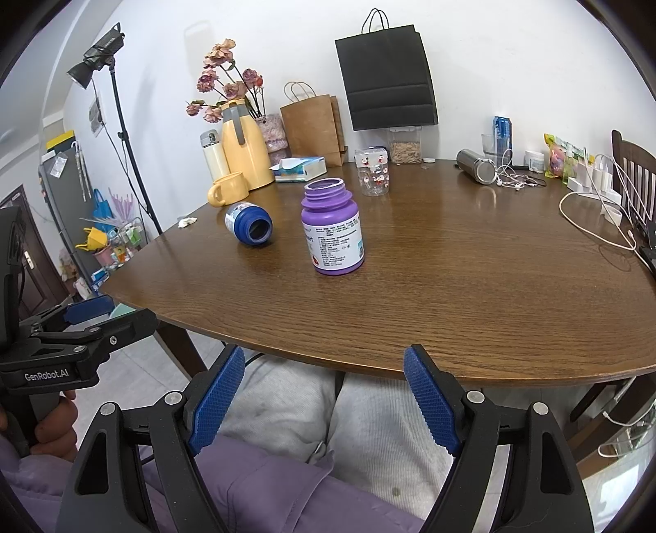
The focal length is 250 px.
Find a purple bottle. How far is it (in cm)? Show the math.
Pixel: (329, 215)
Endpoints: (304, 232), (359, 221)
Size in pixels = sqrt((359 - 304)**2 + (232 - 221)**2) = 56 px
Actual size ~ 5.9 cm
Distance = focal length * actual size / size in pixels = 250 * 5.9 / 56 = 26.3 cm
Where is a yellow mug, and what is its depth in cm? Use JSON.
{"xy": [228, 189], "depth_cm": 64.2}
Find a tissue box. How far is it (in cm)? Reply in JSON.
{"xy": [292, 169], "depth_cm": 67.5}
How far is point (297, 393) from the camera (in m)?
0.286
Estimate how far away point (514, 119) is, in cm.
51.2
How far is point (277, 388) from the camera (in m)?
0.284
